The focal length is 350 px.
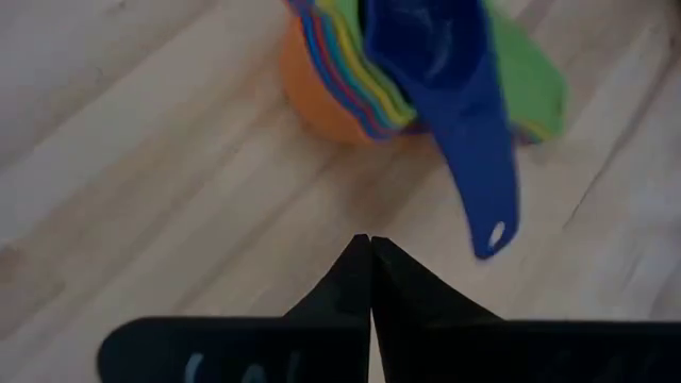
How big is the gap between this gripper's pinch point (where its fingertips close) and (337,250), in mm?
80

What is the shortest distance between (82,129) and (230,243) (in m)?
0.078

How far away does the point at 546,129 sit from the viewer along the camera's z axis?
16.4 centimetres

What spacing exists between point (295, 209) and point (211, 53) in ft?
0.279

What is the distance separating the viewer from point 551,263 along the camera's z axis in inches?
9.95

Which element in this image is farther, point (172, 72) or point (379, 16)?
point (172, 72)

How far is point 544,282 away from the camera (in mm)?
250

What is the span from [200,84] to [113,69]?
3.5 centimetres

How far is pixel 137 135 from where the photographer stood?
0.151 metres

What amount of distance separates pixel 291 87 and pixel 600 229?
26.9 cm

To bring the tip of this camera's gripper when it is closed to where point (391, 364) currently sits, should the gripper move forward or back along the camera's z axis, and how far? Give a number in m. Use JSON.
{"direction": "back", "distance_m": 0.030}

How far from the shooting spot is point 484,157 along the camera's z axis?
13.6cm

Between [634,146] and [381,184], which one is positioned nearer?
[381,184]

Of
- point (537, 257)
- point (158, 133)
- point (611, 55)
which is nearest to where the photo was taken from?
point (158, 133)

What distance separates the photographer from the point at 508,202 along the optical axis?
0.147 metres

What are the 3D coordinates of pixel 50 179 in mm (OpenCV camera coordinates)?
(-119, -6, 139)

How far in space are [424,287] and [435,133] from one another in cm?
7.1

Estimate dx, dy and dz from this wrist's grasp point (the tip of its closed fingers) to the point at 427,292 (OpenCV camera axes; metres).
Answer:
(0.007, 0.001, -0.040)

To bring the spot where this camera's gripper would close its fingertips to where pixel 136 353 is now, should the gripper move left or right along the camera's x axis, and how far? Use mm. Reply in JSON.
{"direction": "left", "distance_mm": 31}

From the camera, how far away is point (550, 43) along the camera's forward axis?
0.255 metres

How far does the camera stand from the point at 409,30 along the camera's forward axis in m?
0.130

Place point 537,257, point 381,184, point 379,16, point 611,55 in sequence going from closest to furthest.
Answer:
point 379,16, point 381,184, point 537,257, point 611,55

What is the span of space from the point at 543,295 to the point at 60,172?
29.6 cm

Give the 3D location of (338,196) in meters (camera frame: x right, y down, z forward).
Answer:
(-0.002, 0.001, 0.188)

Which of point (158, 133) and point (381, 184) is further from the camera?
point (381, 184)

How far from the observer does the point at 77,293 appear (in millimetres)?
142

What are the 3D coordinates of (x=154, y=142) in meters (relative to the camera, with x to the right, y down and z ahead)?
(-0.084, -0.024, 0.154)
